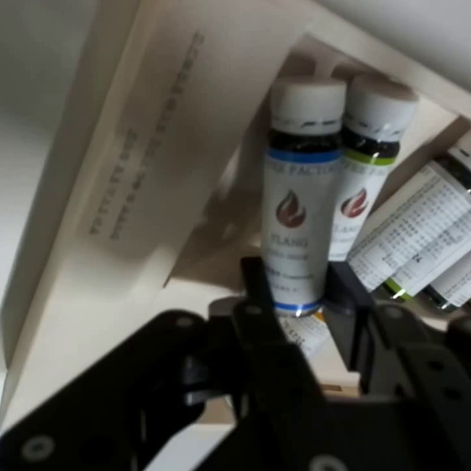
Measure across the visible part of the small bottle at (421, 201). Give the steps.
Actual size ≈ 2.4 cm
Edges: (406, 182), (445, 229)
Size in the image = √((445 − 406)² + (229 − 182)²) = 61 px
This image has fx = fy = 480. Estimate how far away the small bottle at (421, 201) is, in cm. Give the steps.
Depth = focal length × actual size ÷ size in the image = 480 × 2.4 ÷ 61 = 18.9 cm
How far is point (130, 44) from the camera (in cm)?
12.6
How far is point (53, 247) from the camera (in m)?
0.172
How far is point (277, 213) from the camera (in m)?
0.149
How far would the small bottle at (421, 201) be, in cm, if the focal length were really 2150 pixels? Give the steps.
Depth = focal length × actual size ÷ size in the image = 2150 × 2.4 ÷ 61 = 84.6 cm
